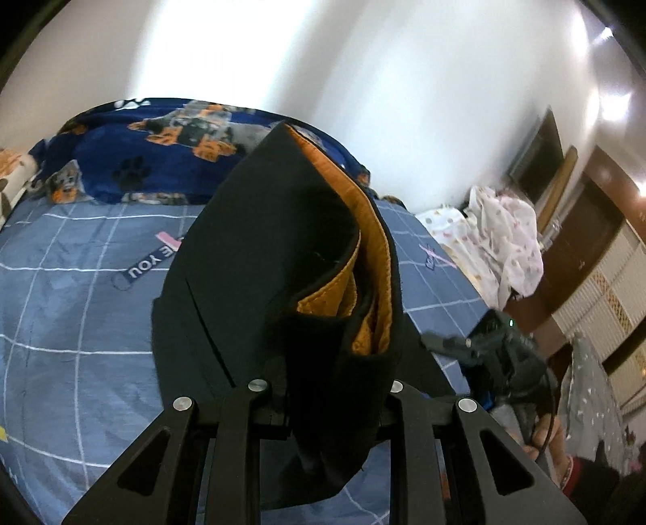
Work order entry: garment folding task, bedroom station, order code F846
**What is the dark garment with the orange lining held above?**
It is held above a bed with a blue sheet patterned with white lines.

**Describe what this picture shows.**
A black gripper holds up a dark piece of clothing with an orange lining over a blue-covered bed, with a second gripper device and a person's hand at the right.

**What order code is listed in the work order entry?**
The order code listed is F846.

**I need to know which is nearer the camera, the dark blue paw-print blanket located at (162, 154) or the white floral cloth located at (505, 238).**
The dark blue paw-print blanket.

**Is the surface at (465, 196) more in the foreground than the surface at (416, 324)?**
No.

